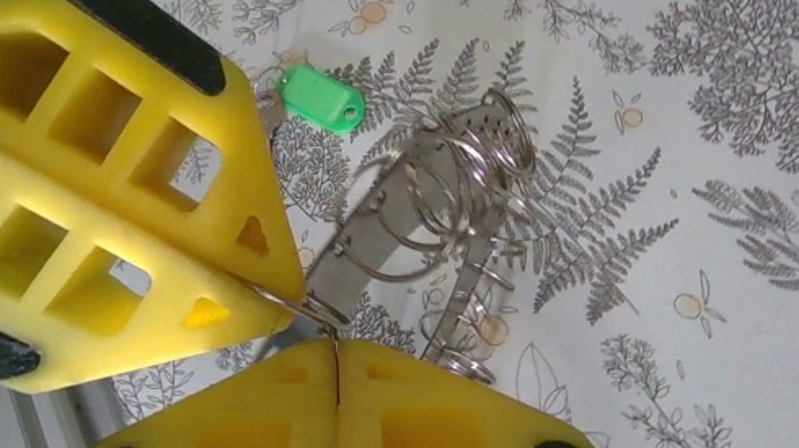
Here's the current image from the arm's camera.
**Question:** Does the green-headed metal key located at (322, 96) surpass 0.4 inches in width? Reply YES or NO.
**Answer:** YES

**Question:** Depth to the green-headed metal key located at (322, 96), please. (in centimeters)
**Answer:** 29.4 centimeters from the camera.

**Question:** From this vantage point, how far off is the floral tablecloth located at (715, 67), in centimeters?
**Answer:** Somewhere near 24.8 centimeters.

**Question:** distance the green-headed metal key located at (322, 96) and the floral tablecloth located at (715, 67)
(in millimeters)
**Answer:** approx 162 millimeters

